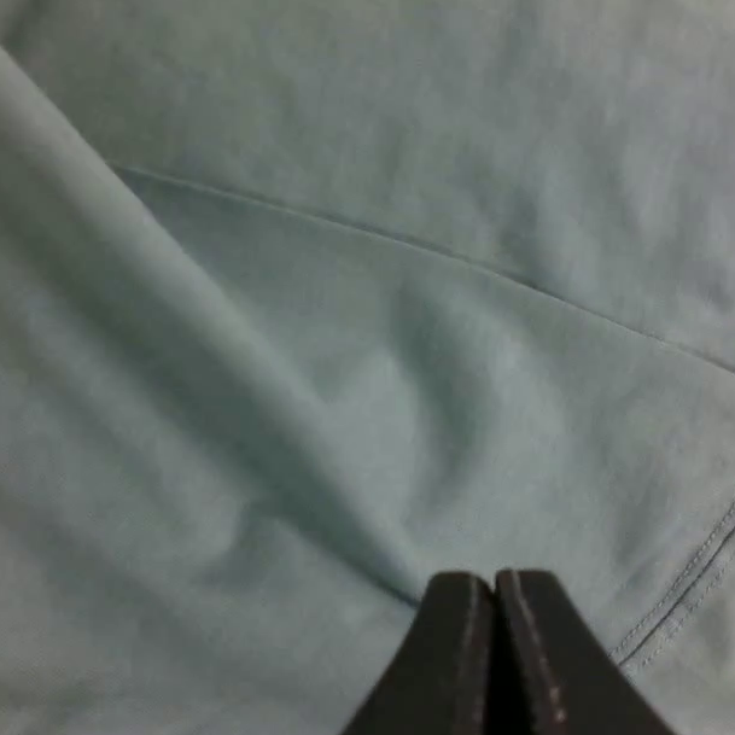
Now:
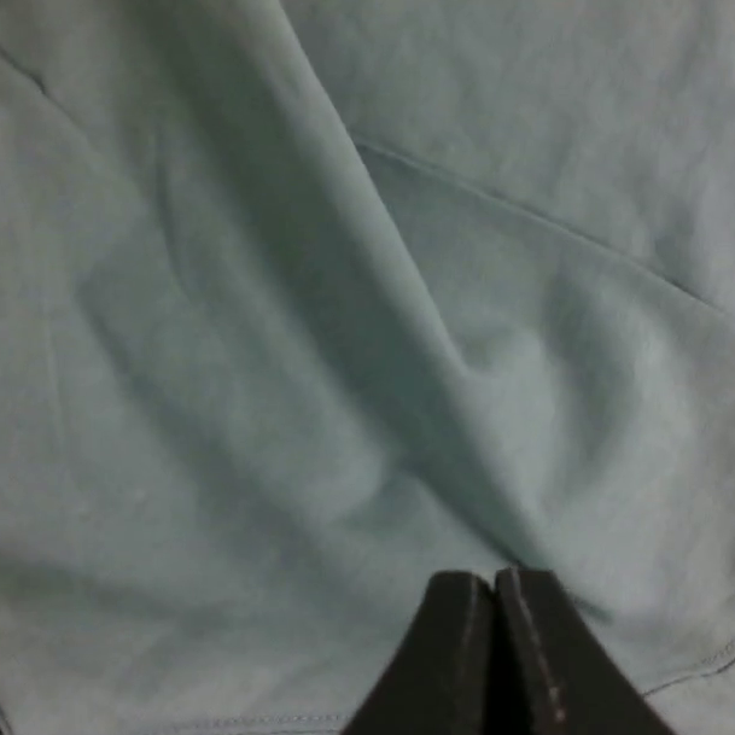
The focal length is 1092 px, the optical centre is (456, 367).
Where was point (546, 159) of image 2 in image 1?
[372, 170]
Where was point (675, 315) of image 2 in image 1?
[527, 312]
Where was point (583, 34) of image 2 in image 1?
[394, 33]
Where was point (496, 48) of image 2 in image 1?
[304, 61]
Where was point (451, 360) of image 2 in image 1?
[293, 395]
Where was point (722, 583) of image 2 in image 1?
[609, 579]
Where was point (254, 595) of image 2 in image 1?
[122, 666]
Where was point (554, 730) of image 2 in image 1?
on the gripper
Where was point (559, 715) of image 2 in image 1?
on the gripper
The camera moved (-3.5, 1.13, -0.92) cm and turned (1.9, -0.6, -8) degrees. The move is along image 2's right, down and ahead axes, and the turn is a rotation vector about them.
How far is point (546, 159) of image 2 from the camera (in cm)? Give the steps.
Same point in image 1: (372, 170)
Lens distortion: small
Corrected for the turn = (372, 170) rotated by (-1.9, 0.6, 8) degrees = (409, 198)
Parallax in x = 409 - 546 = -137 px
Pixels from centre = 409 - 456 = -47 px
Depth = (focal length * move right - pixels from centre * move ahead) / parallax = (1092 * (-3.5) - (-47) * (-0.92)) / (-137) = (-3822 - 43.24) / (-137) = -3865.24 / (-137) = 28.2 cm
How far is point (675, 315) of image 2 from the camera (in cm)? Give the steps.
Same point in image 1: (527, 312)
Lens distortion: small
Corrected for the turn = (527, 312) rotated by (-1.9, 0.6, 8) degrees = (543, 359)
Parallax in x = 543 - 675 = -132 px
Pixels from centre = 543 - 456 = 87 px
Depth = (focal length * move right - pixels from centre * move ahead) / parallax = (1092 * (-3.5) - 87 * (-0.92)) / (-132) = (-3822 - (-80.04)) / (-132) = -3741.96 / (-132) = 28.3 cm
